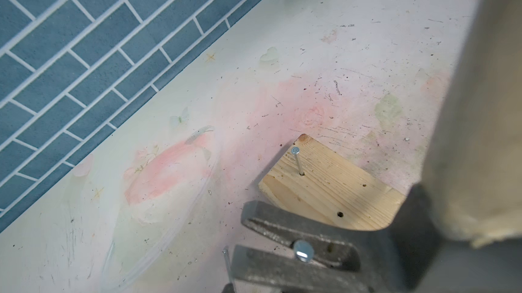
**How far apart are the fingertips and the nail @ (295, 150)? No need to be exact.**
Roughly 15 centimeters.

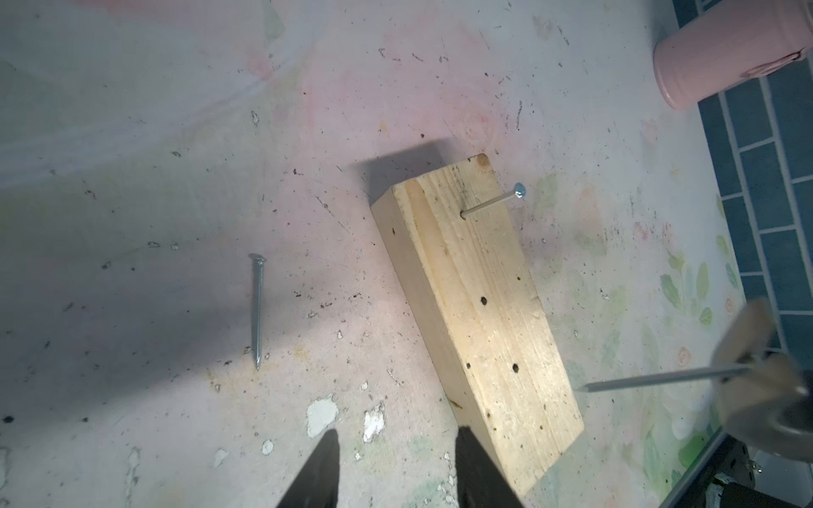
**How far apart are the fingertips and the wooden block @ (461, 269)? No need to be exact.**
Roughly 10 centimeters.

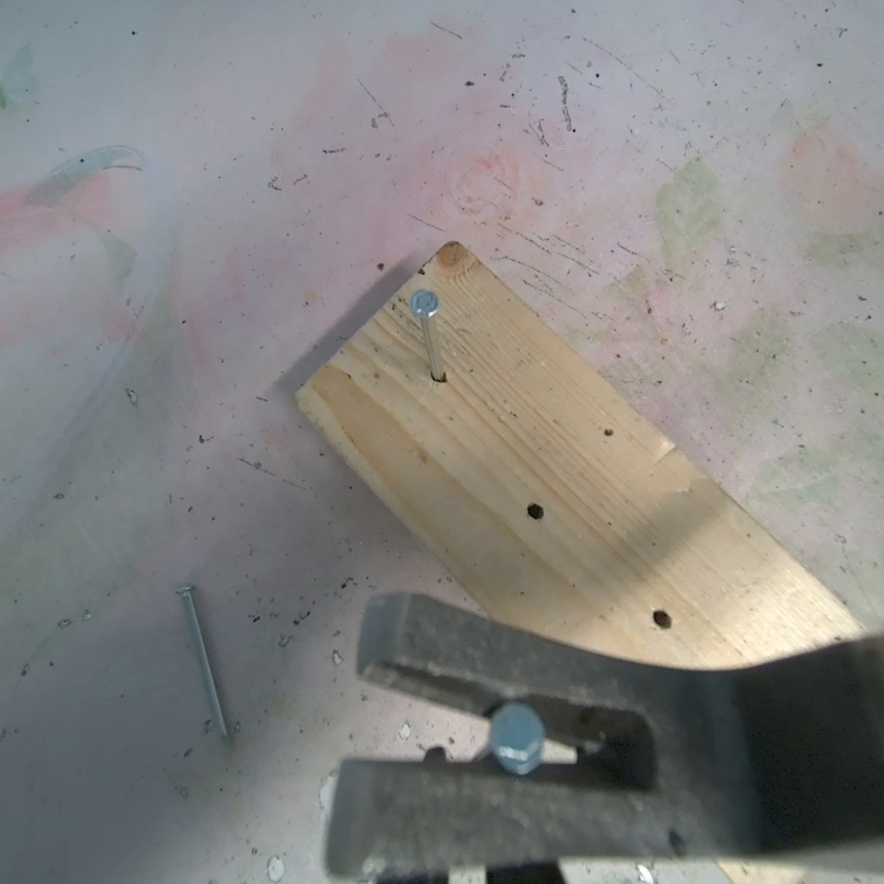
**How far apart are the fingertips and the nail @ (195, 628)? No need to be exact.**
Roughly 14 centimeters.

